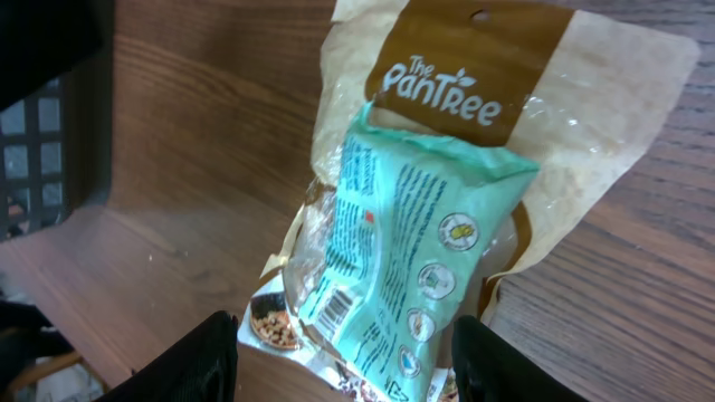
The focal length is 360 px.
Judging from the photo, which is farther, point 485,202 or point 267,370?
point 267,370

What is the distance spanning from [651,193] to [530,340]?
8.7 cm

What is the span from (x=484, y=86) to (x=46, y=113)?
1.076 ft

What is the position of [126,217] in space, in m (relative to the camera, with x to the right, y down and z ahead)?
(-0.227, 0.018, 0.359)

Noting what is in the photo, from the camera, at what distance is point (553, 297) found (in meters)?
0.171

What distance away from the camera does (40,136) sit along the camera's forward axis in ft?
0.944

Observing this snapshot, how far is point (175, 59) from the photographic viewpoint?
27.5cm

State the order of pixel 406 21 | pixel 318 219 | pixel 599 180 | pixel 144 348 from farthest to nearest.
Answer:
pixel 144 348
pixel 318 219
pixel 406 21
pixel 599 180

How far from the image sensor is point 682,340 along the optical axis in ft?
0.487

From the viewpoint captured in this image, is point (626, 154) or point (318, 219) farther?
point (318, 219)

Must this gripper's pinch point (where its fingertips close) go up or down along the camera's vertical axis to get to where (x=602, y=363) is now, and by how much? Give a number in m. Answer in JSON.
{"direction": "down", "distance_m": 0.041}

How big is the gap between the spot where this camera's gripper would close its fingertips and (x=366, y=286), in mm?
72

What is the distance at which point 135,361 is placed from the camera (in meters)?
0.410

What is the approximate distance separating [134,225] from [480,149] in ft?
1.147

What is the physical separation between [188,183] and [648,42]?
299 millimetres

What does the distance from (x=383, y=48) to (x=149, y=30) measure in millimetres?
221

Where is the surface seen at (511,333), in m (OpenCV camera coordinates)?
(0.080, 0.069, 0.184)

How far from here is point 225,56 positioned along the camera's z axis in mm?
249

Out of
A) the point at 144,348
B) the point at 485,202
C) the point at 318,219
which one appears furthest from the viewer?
the point at 144,348

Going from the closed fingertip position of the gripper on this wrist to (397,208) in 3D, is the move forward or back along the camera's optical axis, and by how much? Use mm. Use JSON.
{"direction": "forward", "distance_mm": 42}

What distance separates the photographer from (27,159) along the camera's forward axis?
0.939ft

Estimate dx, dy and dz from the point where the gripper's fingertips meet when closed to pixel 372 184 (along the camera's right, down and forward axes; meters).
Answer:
(0.008, -0.041, 0.051)

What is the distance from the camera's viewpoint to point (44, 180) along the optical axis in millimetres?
303

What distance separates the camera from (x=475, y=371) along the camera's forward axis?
0.080 metres

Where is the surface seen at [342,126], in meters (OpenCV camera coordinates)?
(-0.006, -0.035, 0.177)

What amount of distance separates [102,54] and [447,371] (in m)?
0.365
